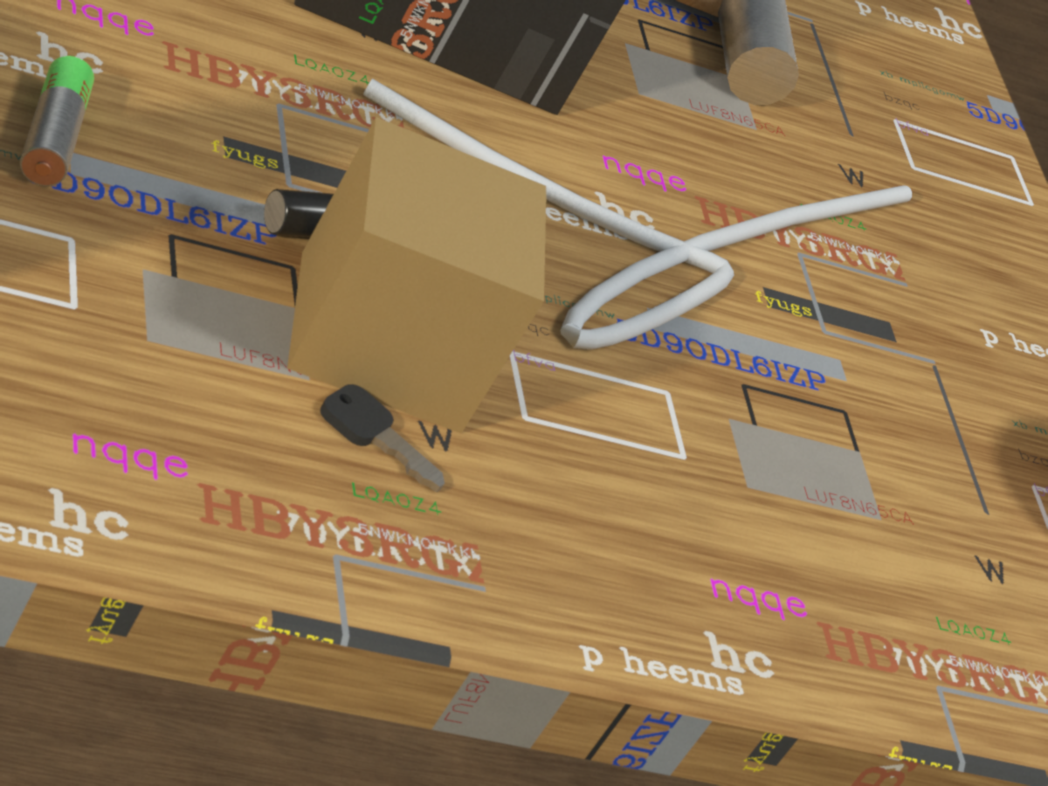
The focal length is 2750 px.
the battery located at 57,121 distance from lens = 821mm.
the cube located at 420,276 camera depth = 788mm.
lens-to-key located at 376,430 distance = 803mm.
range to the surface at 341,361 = 808mm.
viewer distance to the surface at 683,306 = 918mm.
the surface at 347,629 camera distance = 744mm.
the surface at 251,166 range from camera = 874mm.
